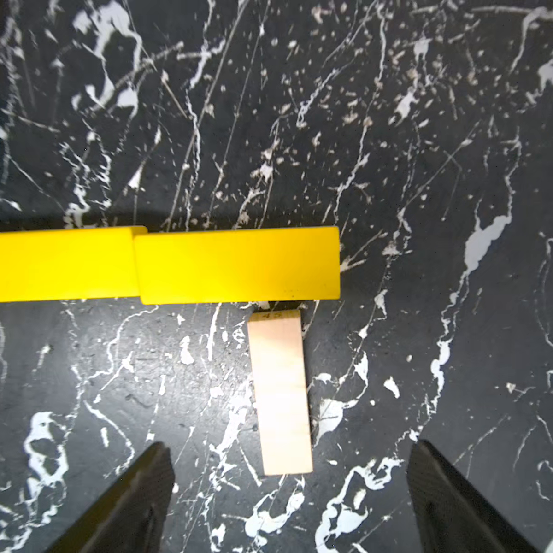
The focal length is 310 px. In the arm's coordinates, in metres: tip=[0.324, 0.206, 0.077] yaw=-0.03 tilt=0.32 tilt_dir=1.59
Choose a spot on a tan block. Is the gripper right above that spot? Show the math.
Tan block: pixel (273, 329)
Going straight down, the gripper lands at: (296, 377)
Gap right in the picture: about -0.011 m
Gap up in the picture: about 0.022 m
Picture right, in the arm's axes = (cos(yaw), sin(yaw)) = (cos(-0.03), sin(-0.03)) = (1.000, -0.030)
Picture up, in the arm's axes = (-sin(yaw), cos(yaw)) = (0.030, 1.000)
Move = gap right * picture right + gap up * picture up = -0.011 * (1.000, -0.030) + 0.022 * (0.030, 1.000) = (-0.010, 0.022) m
New position = tip + move = (0.324, 0.206) + (-0.010, 0.022) = (0.314, 0.228) m
Distance to move = sqrt((-0.010)^2 + 0.022^2) = 0.024 m
Lined up (within 0.02 m)? 0.024 >= 0.02, so no
